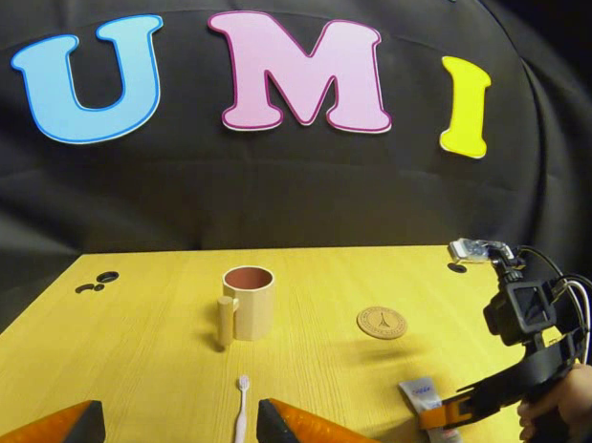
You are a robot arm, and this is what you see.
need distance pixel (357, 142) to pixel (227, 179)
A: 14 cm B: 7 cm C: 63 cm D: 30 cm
D

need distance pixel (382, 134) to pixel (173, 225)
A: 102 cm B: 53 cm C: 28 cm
B

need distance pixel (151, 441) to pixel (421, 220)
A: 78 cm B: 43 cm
A

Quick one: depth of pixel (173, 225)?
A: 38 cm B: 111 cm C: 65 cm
C

